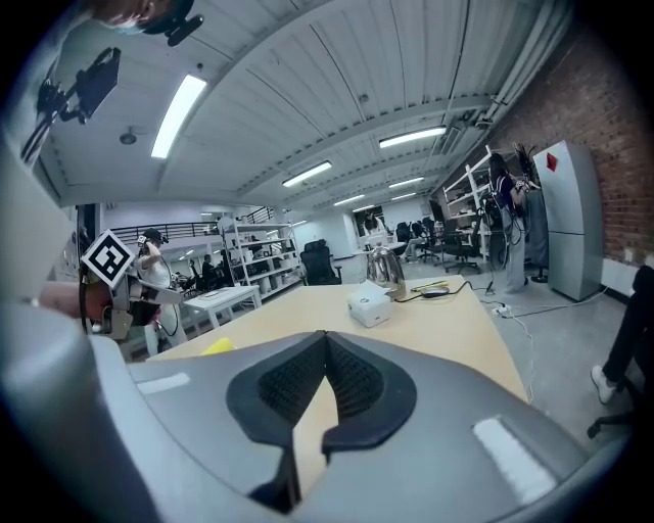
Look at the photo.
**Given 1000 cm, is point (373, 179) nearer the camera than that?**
yep

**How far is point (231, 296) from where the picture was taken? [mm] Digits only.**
1241

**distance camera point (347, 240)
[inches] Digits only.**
206.5

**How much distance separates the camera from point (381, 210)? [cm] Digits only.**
535.3

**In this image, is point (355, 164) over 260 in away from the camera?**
nope

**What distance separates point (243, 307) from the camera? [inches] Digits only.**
127.5

